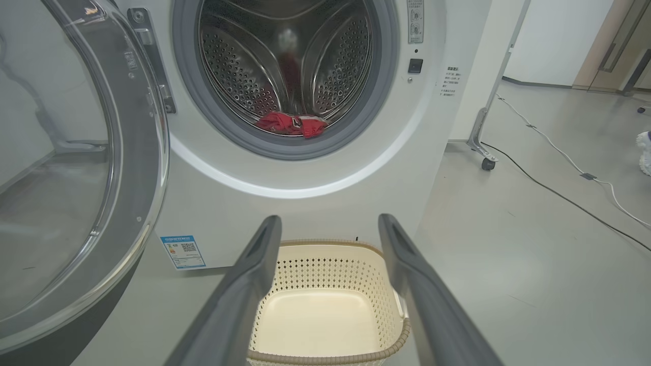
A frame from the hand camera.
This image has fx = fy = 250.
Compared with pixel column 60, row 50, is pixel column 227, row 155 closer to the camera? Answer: no
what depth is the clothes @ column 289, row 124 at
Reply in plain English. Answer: About 47.6 cm from the camera.
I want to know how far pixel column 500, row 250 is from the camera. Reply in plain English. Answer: Somewhere near 69.9 cm.
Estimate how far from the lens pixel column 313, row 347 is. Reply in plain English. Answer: I'd estimate 45.7 cm.
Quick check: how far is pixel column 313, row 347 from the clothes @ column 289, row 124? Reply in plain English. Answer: ~42.4 cm
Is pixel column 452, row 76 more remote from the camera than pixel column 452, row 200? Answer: no
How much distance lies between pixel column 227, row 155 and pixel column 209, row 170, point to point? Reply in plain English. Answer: I get 4.1 cm.
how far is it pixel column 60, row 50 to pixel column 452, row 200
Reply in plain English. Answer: Around 98.0 cm.
